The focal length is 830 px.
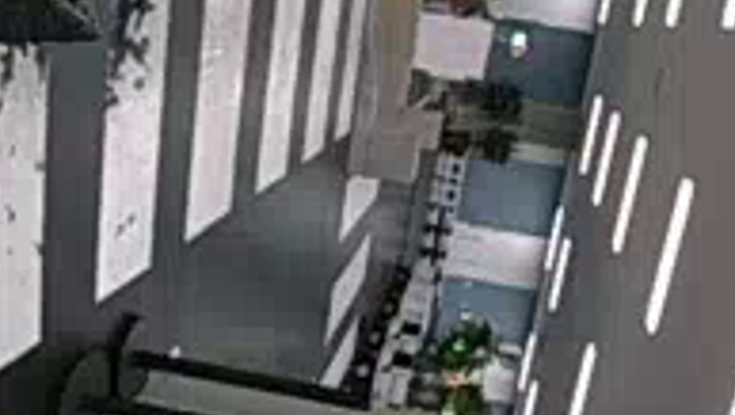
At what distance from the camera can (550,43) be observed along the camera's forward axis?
14922 millimetres

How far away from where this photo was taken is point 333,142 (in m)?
6.022

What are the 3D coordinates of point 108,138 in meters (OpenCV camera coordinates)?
(-0.781, -0.205, 2.535)

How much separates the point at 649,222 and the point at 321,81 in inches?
145.83

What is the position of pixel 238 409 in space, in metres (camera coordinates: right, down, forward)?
(-0.499, 0.783, 3.171)

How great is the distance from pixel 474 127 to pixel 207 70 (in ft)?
40.102

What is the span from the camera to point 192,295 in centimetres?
358.3

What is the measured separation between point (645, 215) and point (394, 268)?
546.7 cm

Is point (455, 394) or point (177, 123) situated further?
point (455, 394)

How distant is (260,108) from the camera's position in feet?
13.336

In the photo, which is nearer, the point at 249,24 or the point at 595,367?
the point at 249,24

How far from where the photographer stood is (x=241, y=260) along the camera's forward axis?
4.259 meters

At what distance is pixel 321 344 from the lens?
23.517ft

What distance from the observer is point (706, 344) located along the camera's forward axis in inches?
197.89

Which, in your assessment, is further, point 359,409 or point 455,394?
point 455,394

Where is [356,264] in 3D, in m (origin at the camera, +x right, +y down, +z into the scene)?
(-0.111, 0.585, 8.354)

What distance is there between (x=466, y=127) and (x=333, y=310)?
330.67 inches

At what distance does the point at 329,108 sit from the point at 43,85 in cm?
360.8

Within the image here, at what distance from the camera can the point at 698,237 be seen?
5.732m

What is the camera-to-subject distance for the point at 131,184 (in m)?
2.752

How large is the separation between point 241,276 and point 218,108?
1.126 m

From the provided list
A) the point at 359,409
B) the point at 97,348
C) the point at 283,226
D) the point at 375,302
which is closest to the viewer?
the point at 97,348

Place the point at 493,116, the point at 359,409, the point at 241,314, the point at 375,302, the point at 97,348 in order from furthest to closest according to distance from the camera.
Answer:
1. the point at 493,116
2. the point at 375,302
3. the point at 241,314
4. the point at 359,409
5. the point at 97,348
